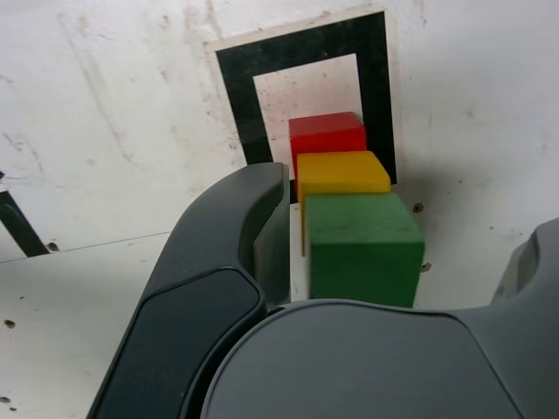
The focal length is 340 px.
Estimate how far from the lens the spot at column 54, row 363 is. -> 13.1 in.
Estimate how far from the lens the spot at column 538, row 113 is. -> 8.3 in.
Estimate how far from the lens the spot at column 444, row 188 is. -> 9.3 in.
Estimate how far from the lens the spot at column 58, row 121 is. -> 8.6 in.
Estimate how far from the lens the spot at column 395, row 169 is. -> 9.1 in.
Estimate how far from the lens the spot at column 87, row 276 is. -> 11.0 in.
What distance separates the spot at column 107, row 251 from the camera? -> 10.5 in.
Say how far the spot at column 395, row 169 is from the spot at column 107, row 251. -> 8.8 in.
